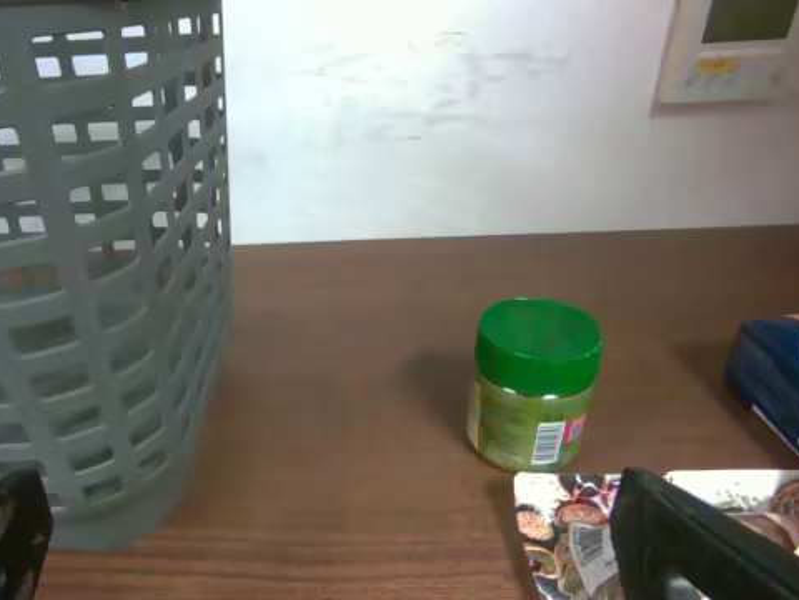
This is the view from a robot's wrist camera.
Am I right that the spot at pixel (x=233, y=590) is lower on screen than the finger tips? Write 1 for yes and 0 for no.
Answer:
1
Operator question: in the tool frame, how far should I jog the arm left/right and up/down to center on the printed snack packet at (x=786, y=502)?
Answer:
18.9 centimeters right, then 10.1 centimeters down
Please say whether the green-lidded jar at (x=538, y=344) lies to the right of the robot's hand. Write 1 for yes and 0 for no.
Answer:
1
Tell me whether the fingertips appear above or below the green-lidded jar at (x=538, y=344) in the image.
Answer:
below
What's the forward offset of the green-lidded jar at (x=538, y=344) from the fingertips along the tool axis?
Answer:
17.5 centimeters
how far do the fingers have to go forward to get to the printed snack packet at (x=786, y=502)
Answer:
9.9 centimeters
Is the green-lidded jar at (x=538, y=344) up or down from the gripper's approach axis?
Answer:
down
